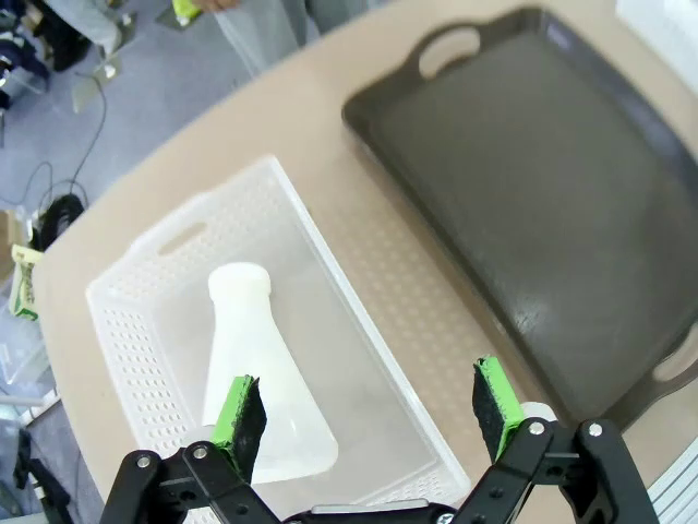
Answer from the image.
[request] Which is nearer to the camera, would you say: point 121,254 or point 650,377?
[reply] point 650,377
[request] ok so point 651,185 and point 193,38, which one is further away from the camera in this shot
[reply] point 193,38
[request] Please report the distance between the lens and point 28,324. I need it in mm. No need to be exact.
[reply] 1360
[request] what depth is point 49,325 at
I need it in mm. No need to be exact.
[reply] 397
[request] Give me the depth of point 272,131. I need it in mm. No need to be exact.
[reply] 399
